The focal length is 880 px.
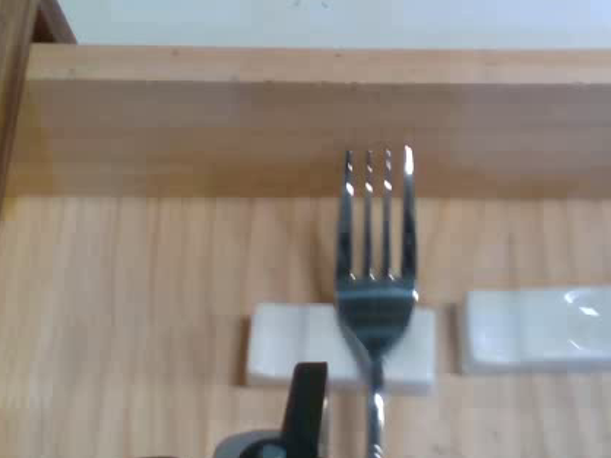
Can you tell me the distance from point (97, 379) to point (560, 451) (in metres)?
0.189

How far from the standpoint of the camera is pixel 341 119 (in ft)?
1.119

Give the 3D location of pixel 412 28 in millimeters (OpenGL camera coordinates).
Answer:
(55, 102, -449)

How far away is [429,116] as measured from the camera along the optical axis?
1.109ft

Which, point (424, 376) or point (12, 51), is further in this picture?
point (424, 376)

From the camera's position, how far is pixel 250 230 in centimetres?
39.2

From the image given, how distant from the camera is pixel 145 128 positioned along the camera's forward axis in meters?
0.353

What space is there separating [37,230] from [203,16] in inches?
5.52

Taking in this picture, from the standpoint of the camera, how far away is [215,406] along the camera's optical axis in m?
0.359

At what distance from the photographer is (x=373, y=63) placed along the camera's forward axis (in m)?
0.324

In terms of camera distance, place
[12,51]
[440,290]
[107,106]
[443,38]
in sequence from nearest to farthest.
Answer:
[12,51] < [107,106] < [440,290] < [443,38]

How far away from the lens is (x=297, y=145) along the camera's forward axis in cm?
35.9

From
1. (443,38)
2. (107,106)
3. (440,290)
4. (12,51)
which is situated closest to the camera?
(12,51)

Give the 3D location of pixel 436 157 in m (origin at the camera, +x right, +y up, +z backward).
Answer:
(0.054, 0.030, -0.363)

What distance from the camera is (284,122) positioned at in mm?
345

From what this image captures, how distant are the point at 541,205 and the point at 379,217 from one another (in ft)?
0.256

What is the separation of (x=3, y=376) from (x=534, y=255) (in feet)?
0.748

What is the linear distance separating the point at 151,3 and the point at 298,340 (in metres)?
0.208

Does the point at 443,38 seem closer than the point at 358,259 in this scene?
No

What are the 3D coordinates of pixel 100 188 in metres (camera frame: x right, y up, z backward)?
(-0.090, 0.018, -0.396)

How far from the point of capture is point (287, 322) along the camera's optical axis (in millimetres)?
355

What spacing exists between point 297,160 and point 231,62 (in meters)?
0.058

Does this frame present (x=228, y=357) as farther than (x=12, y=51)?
Yes
